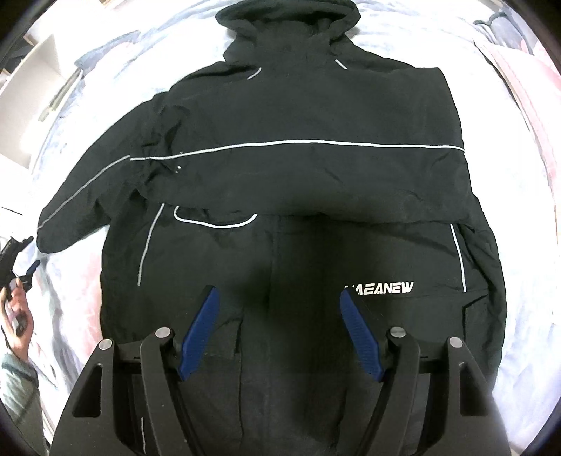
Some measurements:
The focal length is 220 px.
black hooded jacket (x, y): (298, 182)
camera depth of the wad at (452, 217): not in frame
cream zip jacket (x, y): not in the image
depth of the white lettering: 17.8 cm
